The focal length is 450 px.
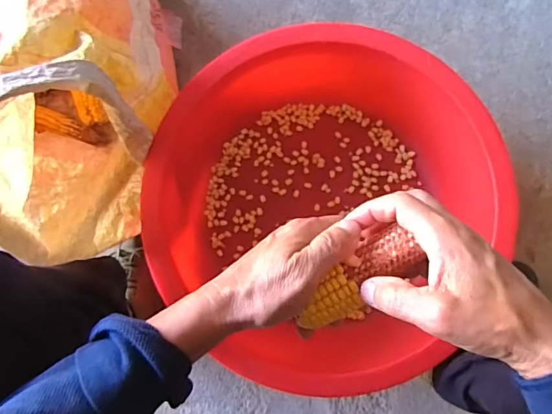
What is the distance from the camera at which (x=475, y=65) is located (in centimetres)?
80.9

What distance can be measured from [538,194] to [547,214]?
0.123 feet

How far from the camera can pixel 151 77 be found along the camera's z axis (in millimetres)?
621

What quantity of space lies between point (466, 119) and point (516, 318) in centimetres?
45.3

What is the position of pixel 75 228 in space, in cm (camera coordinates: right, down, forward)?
(-27.7, 3.0, 60.7)

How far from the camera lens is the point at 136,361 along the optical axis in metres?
0.280

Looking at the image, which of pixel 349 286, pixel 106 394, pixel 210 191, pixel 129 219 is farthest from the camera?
pixel 210 191

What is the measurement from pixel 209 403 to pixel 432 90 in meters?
0.613

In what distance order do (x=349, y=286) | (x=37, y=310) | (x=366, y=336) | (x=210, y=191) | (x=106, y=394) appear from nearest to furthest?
(x=106, y=394)
(x=349, y=286)
(x=37, y=310)
(x=366, y=336)
(x=210, y=191)

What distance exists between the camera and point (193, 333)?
0.299 m

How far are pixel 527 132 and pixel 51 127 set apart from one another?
2.685ft

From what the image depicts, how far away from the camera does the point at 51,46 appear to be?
500 millimetres

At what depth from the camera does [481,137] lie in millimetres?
650

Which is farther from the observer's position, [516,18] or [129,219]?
[516,18]

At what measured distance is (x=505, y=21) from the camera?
0.812m

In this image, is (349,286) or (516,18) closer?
(349,286)

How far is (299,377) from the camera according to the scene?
628 mm

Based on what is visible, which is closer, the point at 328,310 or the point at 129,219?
the point at 328,310

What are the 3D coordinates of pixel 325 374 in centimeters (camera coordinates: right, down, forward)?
(6.8, 23.3, 62.8)

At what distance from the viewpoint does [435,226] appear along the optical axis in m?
0.295

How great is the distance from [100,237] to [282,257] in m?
0.418

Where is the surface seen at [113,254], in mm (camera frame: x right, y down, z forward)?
(-252, 74, 684)

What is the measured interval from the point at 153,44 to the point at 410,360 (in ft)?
1.915
